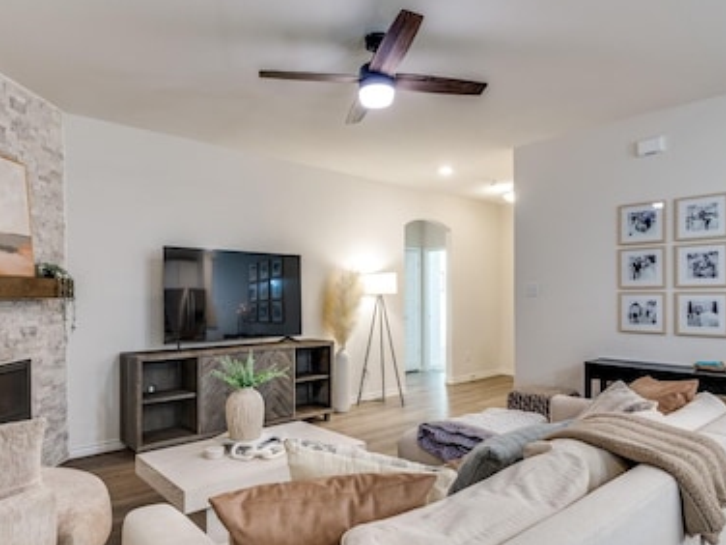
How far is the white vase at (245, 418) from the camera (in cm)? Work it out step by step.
Edge pixels: (245, 387), (245, 442)
Actual span ≈ 29.1 cm
Span in pixels = 442 − 387 = 55 px
Focal length ≈ 510 px
Distance from the camera = focal length × actual span ÷ span in pixels = 510 × 29.1 ÷ 55 = 269.8 cm
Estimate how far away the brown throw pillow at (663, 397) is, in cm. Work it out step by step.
Edge pixels: (627, 385), (698, 390)
Actual span ≈ 35.2 cm
Span in pixels = √((698 − 627)² + (390 − 385)²) = 71 px
Distance from the camera = focal length × actual span ÷ span in pixels = 510 × 35.2 ÷ 71 = 252.8 cm
